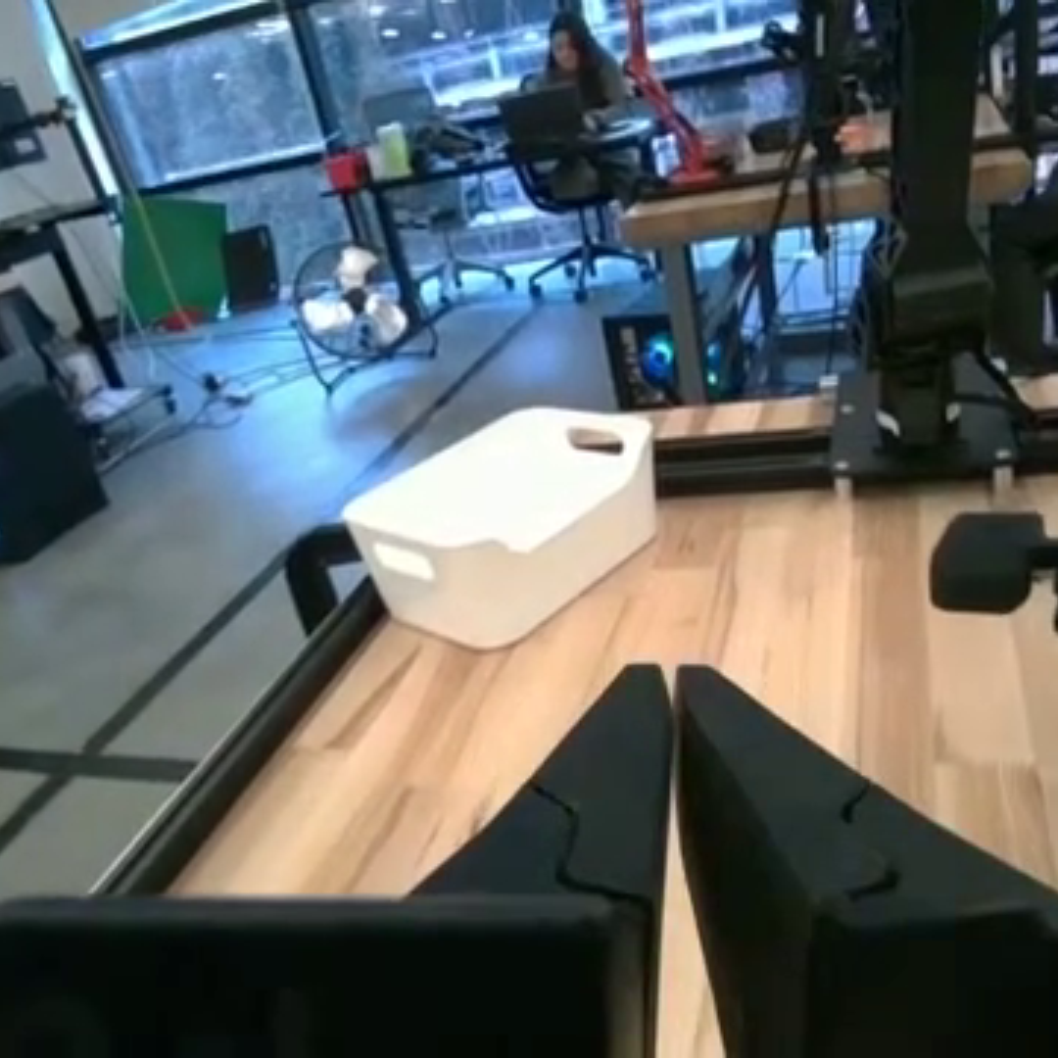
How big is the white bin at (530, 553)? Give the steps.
True span ≈ 20.9 cm
Edges: (383, 599), (650, 451)
Span in pixels = √((650 - 383)² + (599 - 451)²) = 305 px
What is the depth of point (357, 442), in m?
3.62
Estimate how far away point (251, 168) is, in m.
5.02
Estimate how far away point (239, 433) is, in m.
4.00
